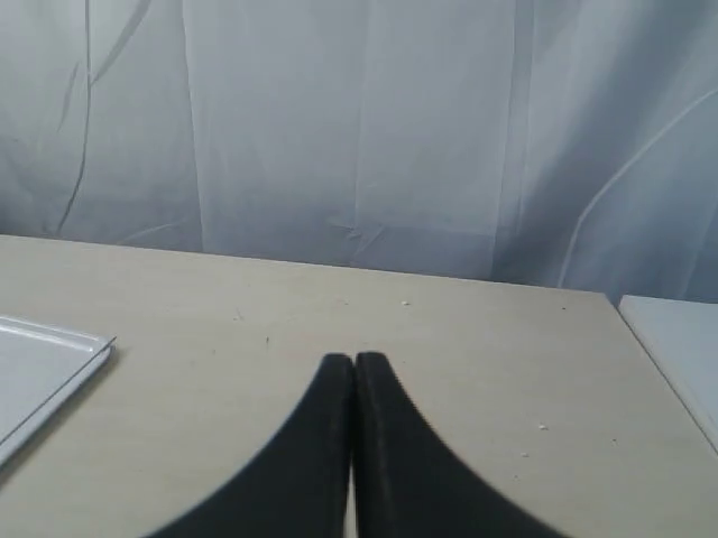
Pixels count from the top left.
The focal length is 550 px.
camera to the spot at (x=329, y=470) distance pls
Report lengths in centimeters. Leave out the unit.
7.4
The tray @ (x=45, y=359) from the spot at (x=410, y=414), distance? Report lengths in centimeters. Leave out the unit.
56.4
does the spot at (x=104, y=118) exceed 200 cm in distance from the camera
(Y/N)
N
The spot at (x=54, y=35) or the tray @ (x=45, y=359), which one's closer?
tray @ (x=45, y=359)
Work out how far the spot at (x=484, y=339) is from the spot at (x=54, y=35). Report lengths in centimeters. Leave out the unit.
70.6
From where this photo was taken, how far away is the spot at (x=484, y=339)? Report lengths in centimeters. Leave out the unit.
66.2
